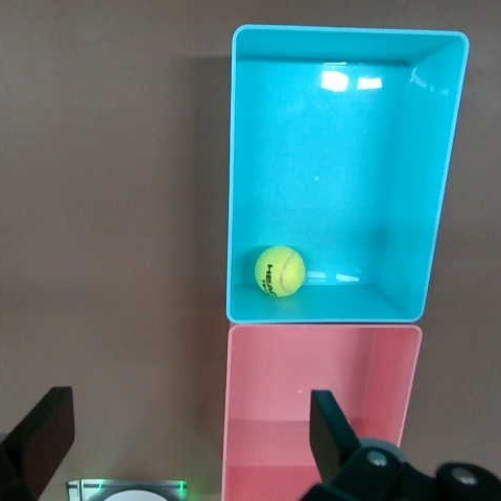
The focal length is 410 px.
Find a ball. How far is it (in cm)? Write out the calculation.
Pixel: (279, 271)
Opposite edges: (254, 276), (305, 267)
Size in the image = sqrt((305 - 254)^2 + (276 - 267)^2) = 52 px
True size: about 6.8 cm
Depth = focal length * true size / size in the image = 410 * 6.8 / 52 = 53.6 cm
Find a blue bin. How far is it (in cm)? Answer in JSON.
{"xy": [429, 188], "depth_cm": 46.6}
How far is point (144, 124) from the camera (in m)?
0.505
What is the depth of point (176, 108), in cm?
50.1
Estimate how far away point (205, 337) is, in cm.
60.0
